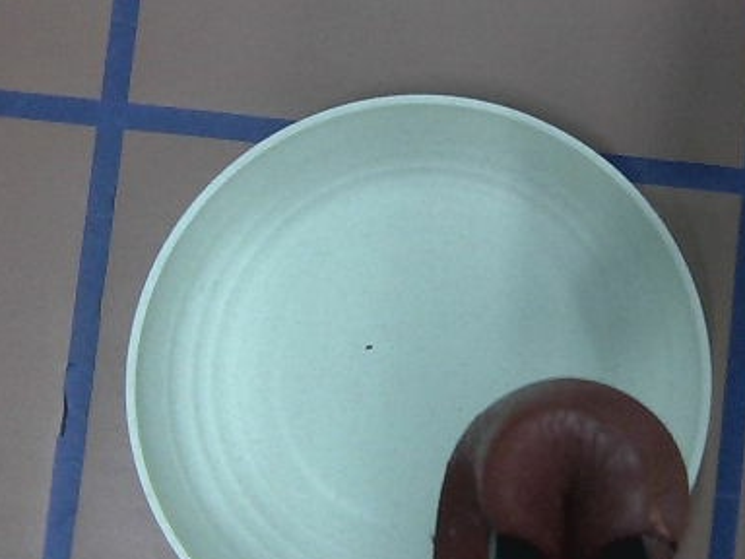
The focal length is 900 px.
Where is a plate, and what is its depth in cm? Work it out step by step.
Pixel: (352, 361)
Edges: (154, 515), (649, 205)
Apparent size = √((649 − 154)² + (515 − 205)²) = 584 px
Physical size ≈ 19.8 cm
Distance = focal length × physical size / apparent size = 900 × 19.8 / 584 = 30.5 cm
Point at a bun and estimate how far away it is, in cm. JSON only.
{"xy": [575, 470], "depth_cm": 15.8}
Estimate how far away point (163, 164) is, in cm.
32.9
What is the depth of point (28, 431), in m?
0.325
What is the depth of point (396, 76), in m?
0.334
